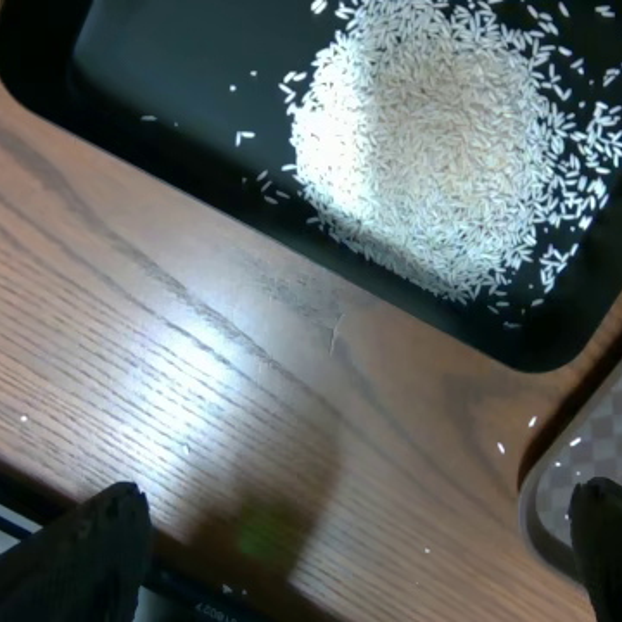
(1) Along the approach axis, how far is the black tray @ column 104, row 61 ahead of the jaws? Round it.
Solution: 20 centimeters
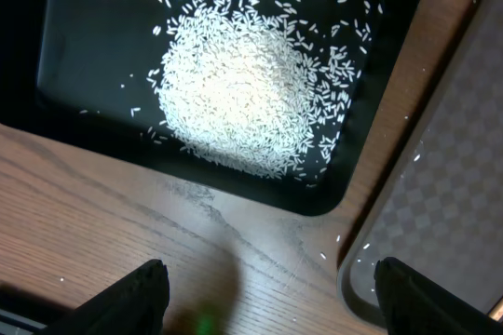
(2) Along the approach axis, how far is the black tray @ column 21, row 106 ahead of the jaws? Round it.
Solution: 16 centimeters
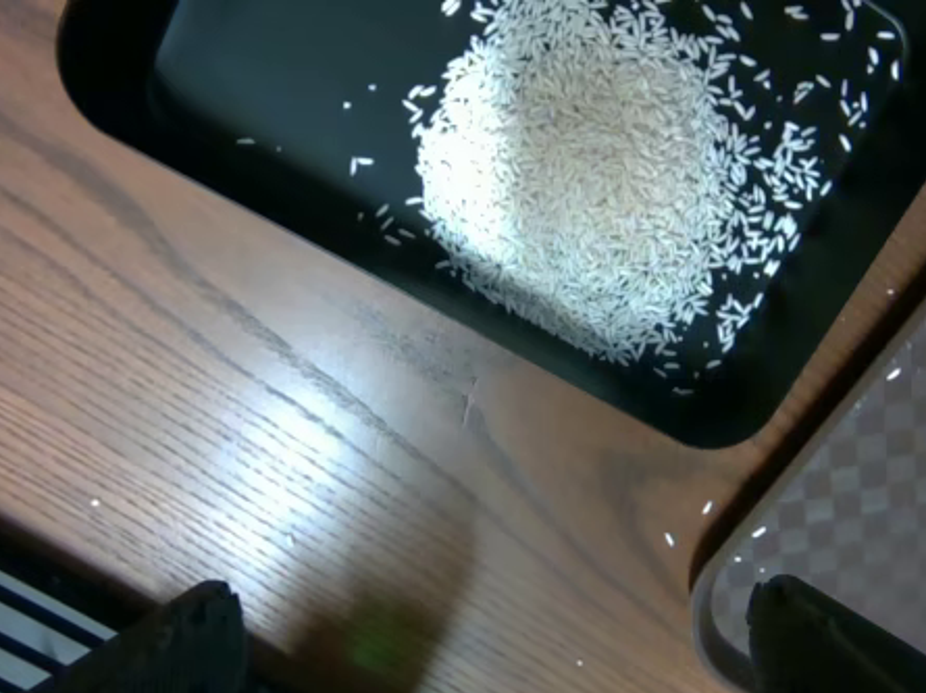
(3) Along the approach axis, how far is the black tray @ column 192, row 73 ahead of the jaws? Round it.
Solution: 20 centimeters
